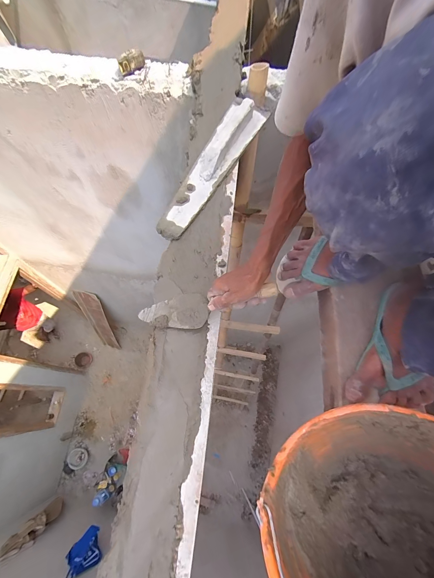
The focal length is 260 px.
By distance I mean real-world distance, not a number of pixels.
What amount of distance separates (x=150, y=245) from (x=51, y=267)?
1131 millimetres

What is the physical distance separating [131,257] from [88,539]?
2.297m

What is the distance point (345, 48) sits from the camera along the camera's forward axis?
22.0 cm

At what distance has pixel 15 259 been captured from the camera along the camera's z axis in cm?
207.0

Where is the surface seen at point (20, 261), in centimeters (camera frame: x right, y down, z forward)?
(-168.8, -22.7, 210.7)

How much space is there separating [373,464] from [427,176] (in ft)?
1.267

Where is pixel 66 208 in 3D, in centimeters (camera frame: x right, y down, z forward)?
(-87.7, -45.1, 145.8)

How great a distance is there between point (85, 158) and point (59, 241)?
90.1 cm

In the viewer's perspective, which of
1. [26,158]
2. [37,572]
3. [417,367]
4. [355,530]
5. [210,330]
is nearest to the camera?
[355,530]

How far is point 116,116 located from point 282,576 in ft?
4.102

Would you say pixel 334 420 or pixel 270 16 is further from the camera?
pixel 270 16

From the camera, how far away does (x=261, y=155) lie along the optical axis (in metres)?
1.030

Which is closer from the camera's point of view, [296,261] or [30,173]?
[296,261]

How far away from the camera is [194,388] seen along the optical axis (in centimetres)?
49.7

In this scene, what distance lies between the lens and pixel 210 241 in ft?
2.071

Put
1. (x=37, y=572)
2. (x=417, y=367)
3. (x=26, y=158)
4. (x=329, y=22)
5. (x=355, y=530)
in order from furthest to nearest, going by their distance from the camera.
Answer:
(x=37, y=572)
(x=26, y=158)
(x=417, y=367)
(x=355, y=530)
(x=329, y=22)

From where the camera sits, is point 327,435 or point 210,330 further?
point 210,330

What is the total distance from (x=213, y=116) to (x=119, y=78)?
0.387 metres

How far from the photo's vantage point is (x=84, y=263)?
206.3 centimetres

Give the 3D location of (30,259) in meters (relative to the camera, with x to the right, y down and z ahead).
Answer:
(-1.584, -0.235, 2.084)

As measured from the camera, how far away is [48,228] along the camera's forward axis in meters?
1.685

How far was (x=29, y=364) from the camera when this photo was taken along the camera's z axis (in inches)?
88.65

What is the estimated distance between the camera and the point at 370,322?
0.508 meters
